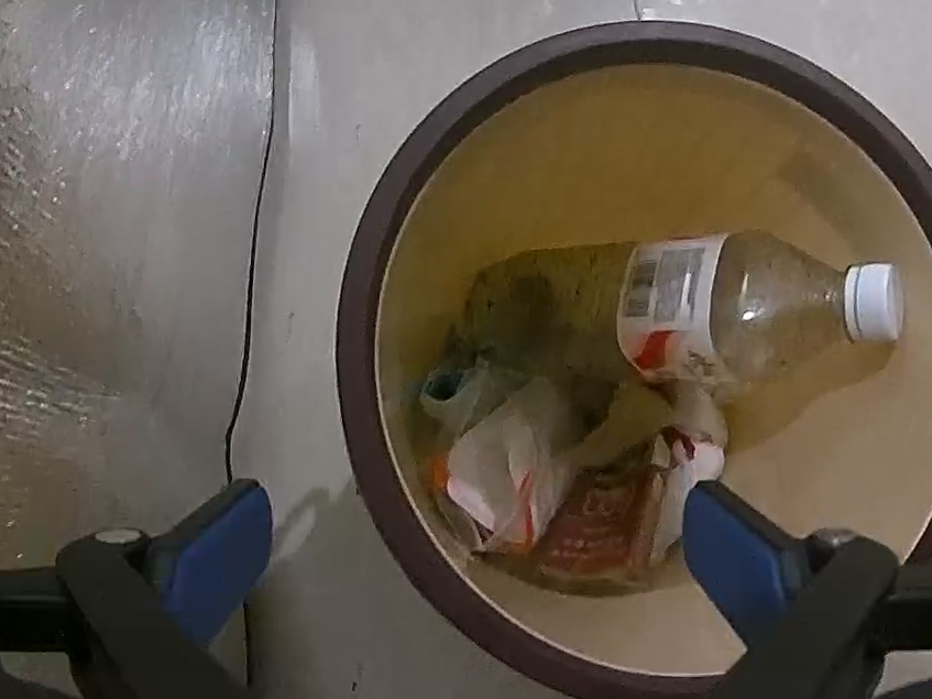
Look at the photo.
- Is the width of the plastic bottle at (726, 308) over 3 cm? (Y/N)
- Y
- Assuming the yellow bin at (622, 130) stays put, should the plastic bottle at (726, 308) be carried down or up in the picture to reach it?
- up
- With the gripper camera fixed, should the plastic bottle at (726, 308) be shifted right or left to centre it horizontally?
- left
